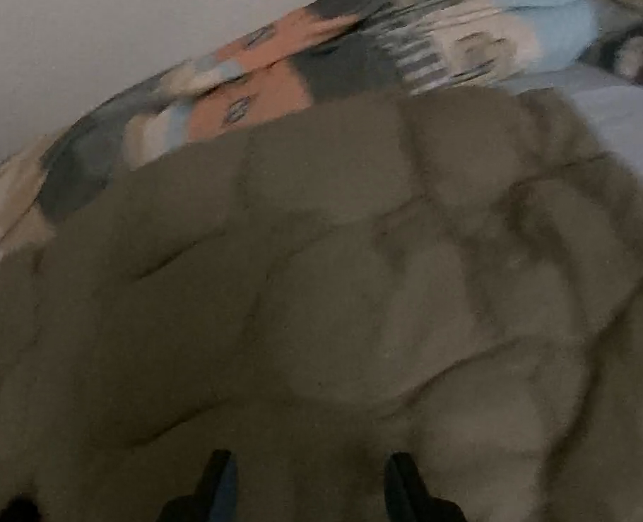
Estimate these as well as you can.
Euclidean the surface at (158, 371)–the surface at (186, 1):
37.3 inches
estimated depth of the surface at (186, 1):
32.4 inches
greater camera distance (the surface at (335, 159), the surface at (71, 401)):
The surface at (335, 159)
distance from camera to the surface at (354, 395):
5.8 inches
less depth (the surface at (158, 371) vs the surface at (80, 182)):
The surface at (158, 371)
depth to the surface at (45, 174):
22.1 inches
